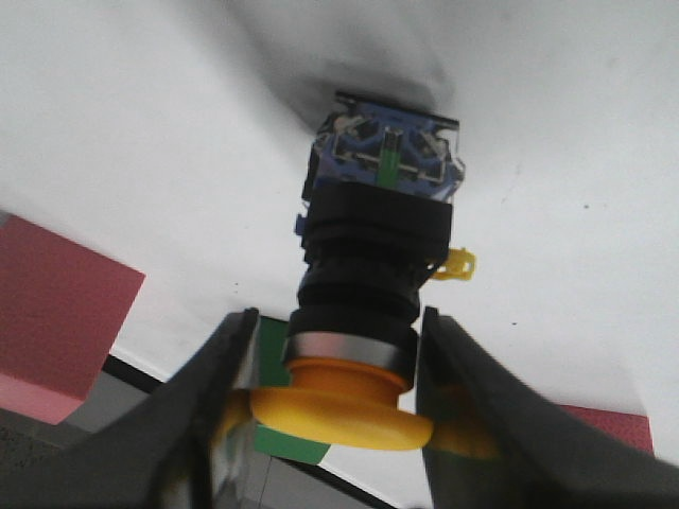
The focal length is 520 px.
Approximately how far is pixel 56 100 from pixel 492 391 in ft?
0.491

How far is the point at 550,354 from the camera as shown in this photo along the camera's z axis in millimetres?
232

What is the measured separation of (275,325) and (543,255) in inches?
5.08

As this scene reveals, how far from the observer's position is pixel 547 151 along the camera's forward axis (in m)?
0.139

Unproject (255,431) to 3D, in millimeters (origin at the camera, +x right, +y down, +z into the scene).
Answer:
(-11, 26, 70)

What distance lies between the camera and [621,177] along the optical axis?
14.3 centimetres

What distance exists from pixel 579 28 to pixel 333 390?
0.091m

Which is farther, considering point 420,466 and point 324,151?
point 324,151

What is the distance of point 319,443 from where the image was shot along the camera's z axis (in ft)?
0.215

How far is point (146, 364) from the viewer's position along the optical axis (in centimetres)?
33.4

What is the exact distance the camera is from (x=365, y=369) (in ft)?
0.288

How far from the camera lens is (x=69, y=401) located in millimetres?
207

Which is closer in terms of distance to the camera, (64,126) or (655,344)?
(64,126)

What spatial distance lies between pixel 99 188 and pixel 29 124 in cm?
3.1

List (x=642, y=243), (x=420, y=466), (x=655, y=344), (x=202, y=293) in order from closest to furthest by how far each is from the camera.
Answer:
(x=420, y=466)
(x=642, y=243)
(x=655, y=344)
(x=202, y=293)

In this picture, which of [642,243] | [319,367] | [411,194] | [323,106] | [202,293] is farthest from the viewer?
[202,293]

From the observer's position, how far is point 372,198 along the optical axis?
0.359ft

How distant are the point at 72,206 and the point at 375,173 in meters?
0.142

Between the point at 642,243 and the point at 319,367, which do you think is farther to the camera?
the point at 642,243

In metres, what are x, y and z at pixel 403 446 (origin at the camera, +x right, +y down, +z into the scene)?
(0.008, 0.026, 0.064)

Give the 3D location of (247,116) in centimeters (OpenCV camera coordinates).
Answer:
(-2.6, -3.3, 14.9)

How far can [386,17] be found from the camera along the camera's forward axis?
0.118 m
